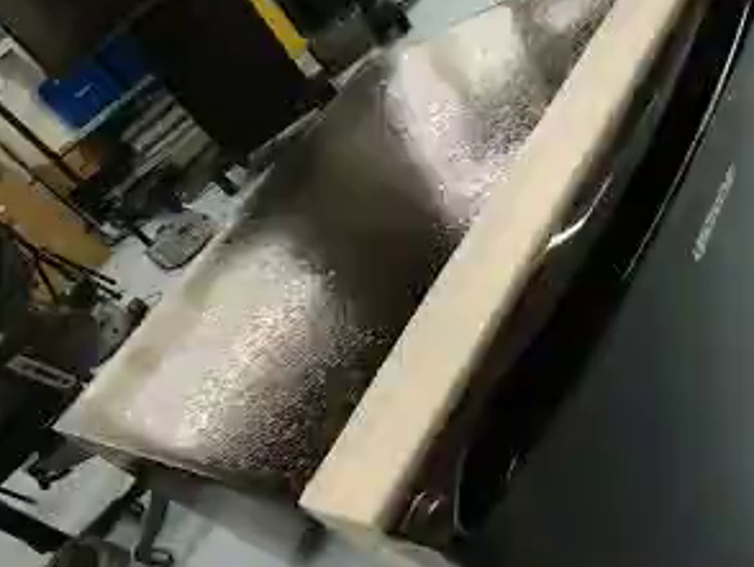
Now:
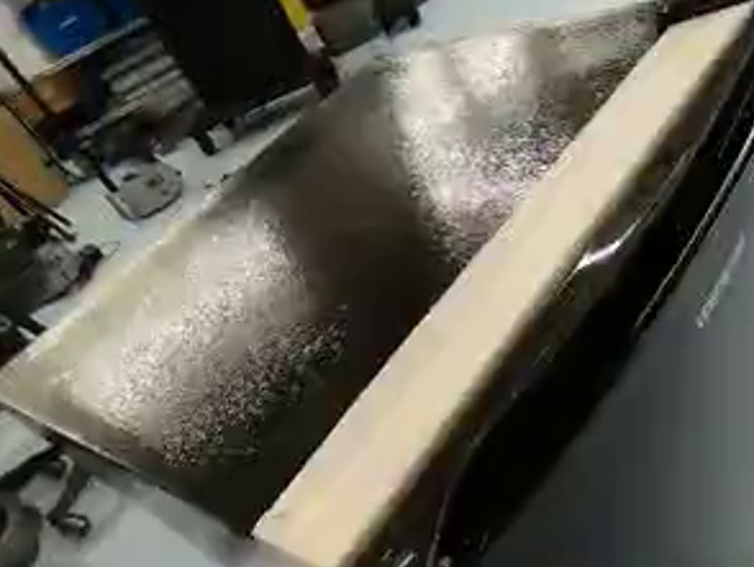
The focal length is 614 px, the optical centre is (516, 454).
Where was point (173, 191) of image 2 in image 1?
[203, 235]
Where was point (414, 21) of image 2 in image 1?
[405, 28]
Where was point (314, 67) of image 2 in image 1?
[315, 91]
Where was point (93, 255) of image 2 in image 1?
[140, 308]
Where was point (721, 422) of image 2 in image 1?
[740, 354]
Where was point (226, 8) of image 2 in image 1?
[225, 50]
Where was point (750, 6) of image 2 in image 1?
out of view
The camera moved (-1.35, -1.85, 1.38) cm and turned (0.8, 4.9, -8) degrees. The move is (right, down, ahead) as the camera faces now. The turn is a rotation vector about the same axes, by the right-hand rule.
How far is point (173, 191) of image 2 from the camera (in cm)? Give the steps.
Same point in image 1: (203, 235)
Lens distortion: small
Corrected for the turn = (203, 235) rotated by (-0.8, -4.9, 8) degrees = (171, 188)
Parallax in y = 188 - 191 = -3 px, too small to triangulate
Estimated depth ~ 337.7 cm
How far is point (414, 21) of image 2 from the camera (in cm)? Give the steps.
Same point in image 1: (405, 28)
Lens distortion: small
Corrected for the turn = (405, 28) rotated by (-0.8, -4.9, 8) degrees = (412, 19)
Parallax in x = 412 - 414 = -2 px, too small to triangulate
Estimated depth ~ 422.0 cm
